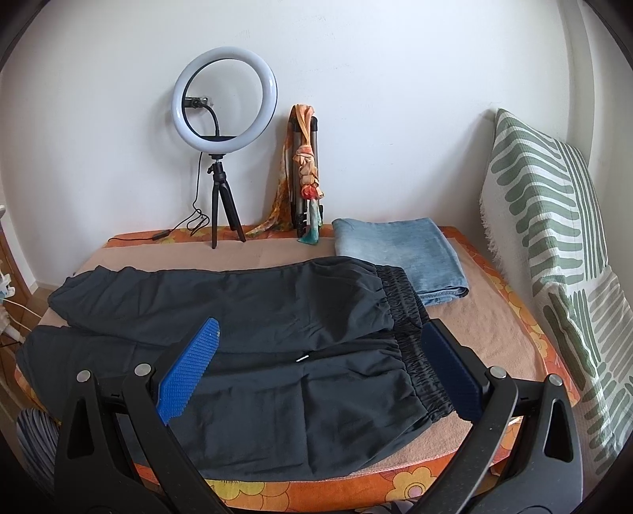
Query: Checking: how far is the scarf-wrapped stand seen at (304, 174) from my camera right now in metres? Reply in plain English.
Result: Depth: 0.523 m.
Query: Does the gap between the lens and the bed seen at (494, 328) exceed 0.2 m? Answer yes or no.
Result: Yes
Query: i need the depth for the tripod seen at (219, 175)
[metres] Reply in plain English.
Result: The tripod seen at (219, 175) sits about 0.527 m away.
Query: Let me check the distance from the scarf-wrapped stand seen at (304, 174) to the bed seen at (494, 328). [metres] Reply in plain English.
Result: Somewhere around 0.512 m.
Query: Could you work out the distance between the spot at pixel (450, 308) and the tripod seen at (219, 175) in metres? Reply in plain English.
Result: About 0.580 m apart.
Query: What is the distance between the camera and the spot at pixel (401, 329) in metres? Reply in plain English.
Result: Close to 0.343 m.
